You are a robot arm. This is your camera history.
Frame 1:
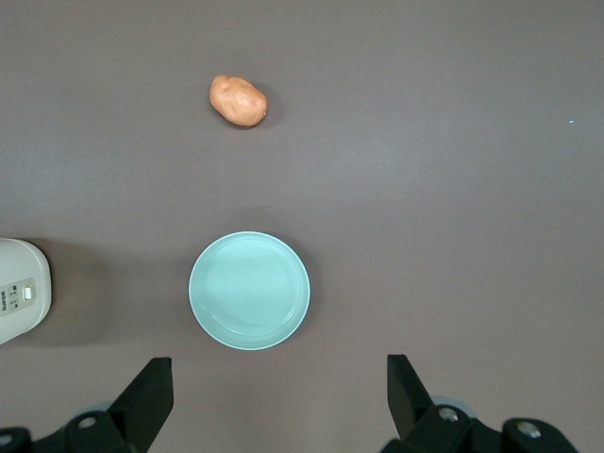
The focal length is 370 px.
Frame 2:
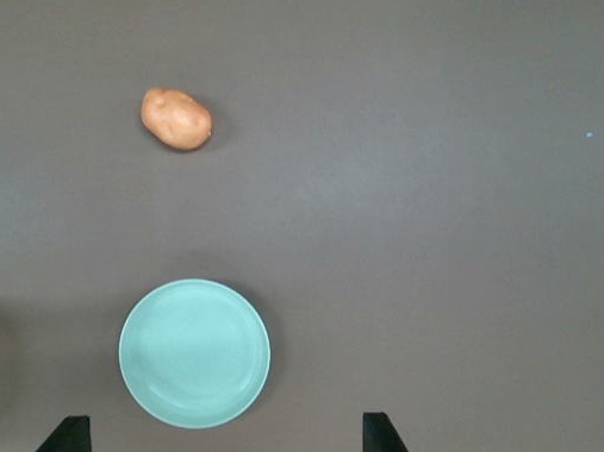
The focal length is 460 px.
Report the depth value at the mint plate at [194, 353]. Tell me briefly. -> 62.1 centimeters.
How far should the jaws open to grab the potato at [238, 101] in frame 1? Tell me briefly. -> That'd be about 9.2 centimeters.
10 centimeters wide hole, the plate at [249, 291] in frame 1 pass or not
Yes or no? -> no
